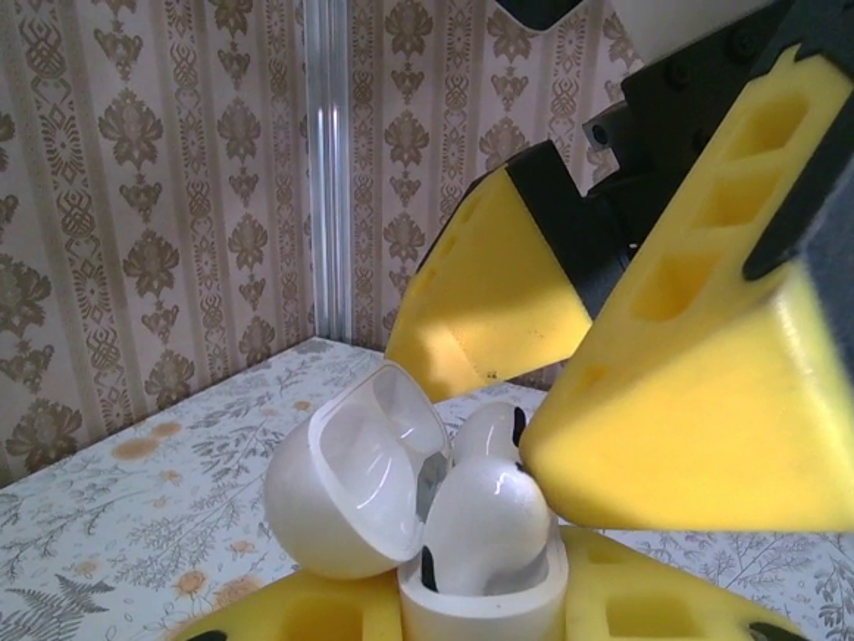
The white earbud at [488, 525] is how far from the camera? -> 2.7 inches
Determine the physical width of the white earbud at [488, 525]. -> 0.6 inches
